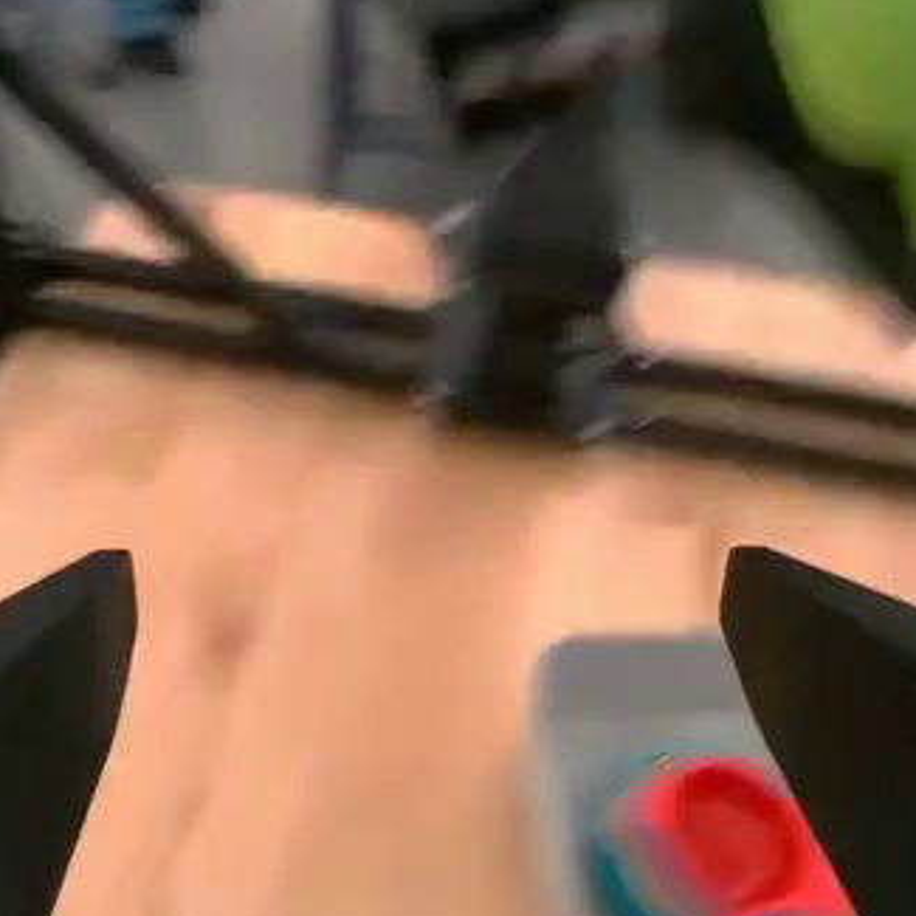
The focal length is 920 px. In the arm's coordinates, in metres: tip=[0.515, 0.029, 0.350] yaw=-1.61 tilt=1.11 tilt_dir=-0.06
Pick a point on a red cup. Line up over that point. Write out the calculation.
Red cup: at (717, 841)
Where the gripper would land: below the image
Gap right in the image ≈ 0.155 m
Gap up in the image ≈ 0.080 m
Image right, in the arm's axes = (cos(yaw), sin(yaw)) = (cos(-1.61), sin(-1.61)) = (-0.039, -0.999)
Image up, in the arm's axes = (-sin(yaw), cos(yaw)) = (0.999, -0.039)
Move = gap right * image right + gap up * image up = 0.155 * (-0.039, -0.999) + 0.080 * (0.999, -0.039) = (0.074, -0.158) m
New position = tip + move = (0.515, 0.029) + (0.074, -0.158) = (0.589, -0.129) m
Length of the move = sqrt(0.074^2 + (-0.158)^2) = 0.174 m
Lined up to begin with (within 0.02 m)? 0.174 >= 0.02, so no
